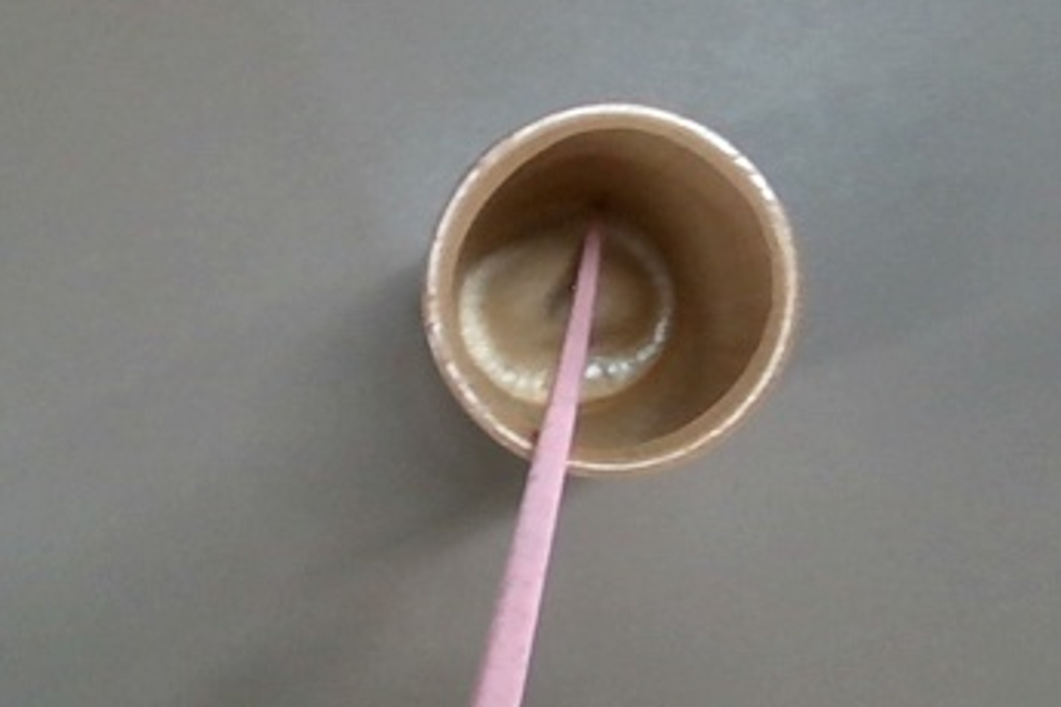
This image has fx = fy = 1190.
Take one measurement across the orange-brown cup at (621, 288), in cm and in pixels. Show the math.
Physical size: about 7.9 cm
Endpoints: (425, 288), (798, 288)
Apparent size = 798 - 425 = 373 px
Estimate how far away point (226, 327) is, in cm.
36.5
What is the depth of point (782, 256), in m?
0.25
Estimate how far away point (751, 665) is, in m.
0.38
